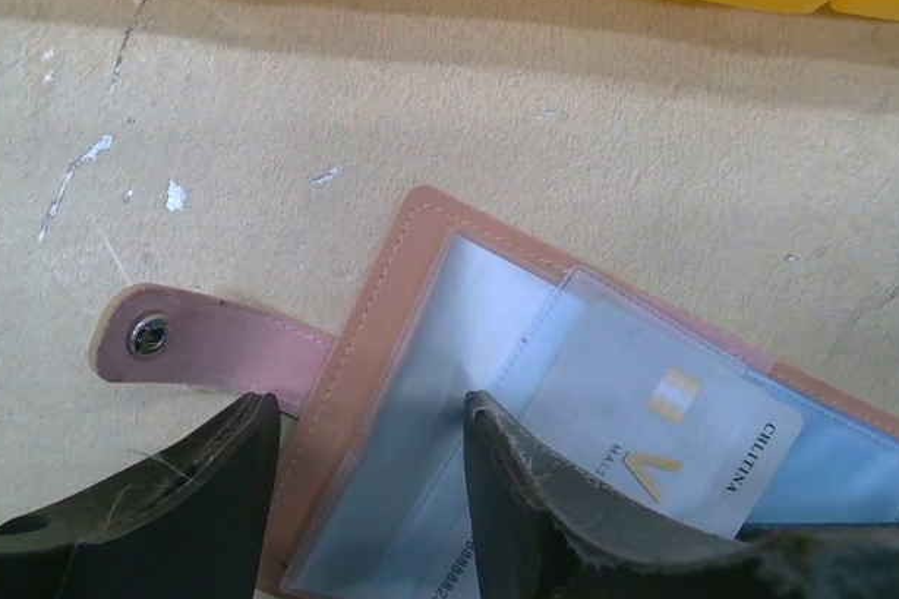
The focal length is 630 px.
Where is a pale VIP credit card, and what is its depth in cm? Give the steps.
Position in the image: (647, 409)
Endpoints: (558, 358), (768, 481)
Size in pixels = √((768 - 558)² + (481 - 358)²) = 243 px
Real size ≈ 6.0 cm
Distance from the camera = focal length · real size / size in pixels = 630 · 6.0 / 243 = 15.6 cm
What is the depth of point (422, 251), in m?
0.153
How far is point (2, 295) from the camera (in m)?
0.151
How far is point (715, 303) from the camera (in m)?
0.156
